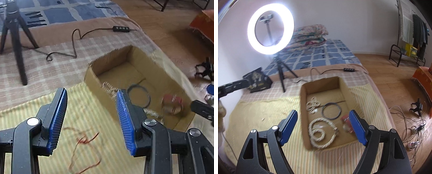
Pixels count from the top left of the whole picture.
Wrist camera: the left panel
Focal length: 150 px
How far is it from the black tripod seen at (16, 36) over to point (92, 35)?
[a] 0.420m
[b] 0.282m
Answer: [b] 0.282m
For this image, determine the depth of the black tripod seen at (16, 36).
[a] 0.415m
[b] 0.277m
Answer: [b] 0.277m
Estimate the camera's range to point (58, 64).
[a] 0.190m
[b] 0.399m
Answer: [b] 0.399m
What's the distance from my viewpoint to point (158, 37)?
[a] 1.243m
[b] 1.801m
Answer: [a] 1.243m
